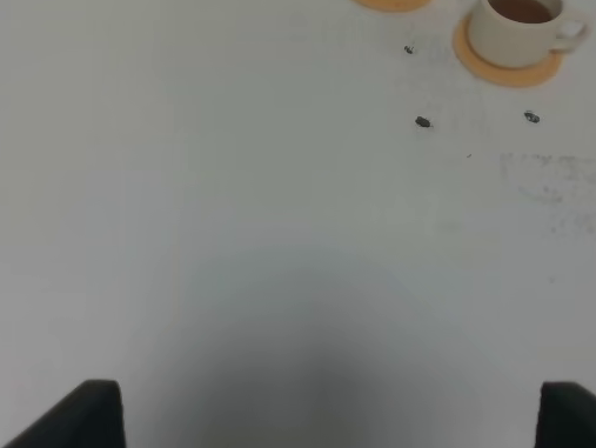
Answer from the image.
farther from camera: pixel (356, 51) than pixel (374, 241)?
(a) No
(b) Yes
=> b
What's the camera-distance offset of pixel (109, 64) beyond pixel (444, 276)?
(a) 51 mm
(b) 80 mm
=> b
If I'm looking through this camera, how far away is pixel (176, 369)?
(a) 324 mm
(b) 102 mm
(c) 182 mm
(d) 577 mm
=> a
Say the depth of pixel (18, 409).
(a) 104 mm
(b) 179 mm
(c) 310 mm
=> c
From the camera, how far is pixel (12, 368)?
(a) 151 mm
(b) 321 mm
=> b
